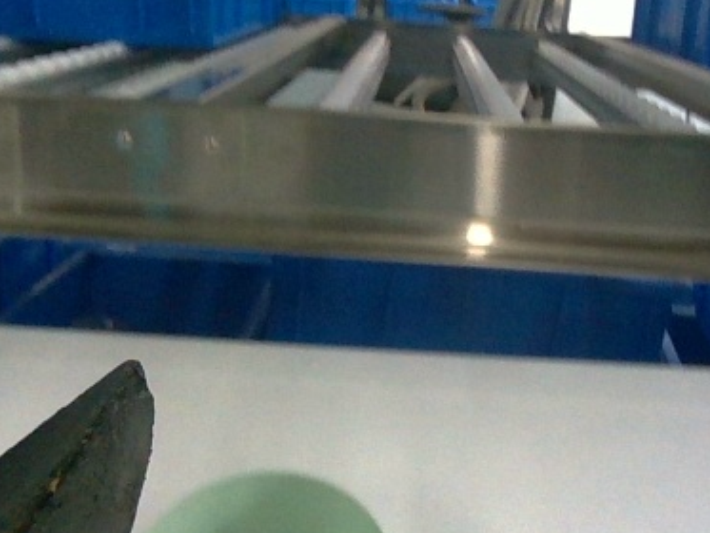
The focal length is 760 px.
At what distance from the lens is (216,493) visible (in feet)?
1.26

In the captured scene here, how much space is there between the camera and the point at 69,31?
960 millimetres

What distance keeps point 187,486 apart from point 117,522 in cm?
37.5

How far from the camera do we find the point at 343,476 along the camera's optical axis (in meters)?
0.46

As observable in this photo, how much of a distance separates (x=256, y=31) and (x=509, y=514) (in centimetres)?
86.1

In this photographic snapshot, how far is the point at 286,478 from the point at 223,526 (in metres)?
0.04

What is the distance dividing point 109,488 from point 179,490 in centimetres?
37.9

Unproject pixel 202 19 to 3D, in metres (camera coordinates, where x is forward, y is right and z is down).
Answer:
(0.935, -0.186, -0.303)

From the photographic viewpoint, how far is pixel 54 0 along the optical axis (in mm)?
943

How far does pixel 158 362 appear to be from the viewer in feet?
1.81

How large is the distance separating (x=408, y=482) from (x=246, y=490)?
0.11 metres

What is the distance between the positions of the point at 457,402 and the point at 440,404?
12 mm

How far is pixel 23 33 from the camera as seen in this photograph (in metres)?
0.97

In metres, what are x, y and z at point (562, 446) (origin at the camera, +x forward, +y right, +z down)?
(0.487, 0.132, 0.114)

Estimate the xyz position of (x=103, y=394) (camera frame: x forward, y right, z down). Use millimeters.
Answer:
(91, -29, 15)

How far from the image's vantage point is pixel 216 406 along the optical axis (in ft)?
1.68

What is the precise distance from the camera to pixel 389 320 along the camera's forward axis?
0.83 meters

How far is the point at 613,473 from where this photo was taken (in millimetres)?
465
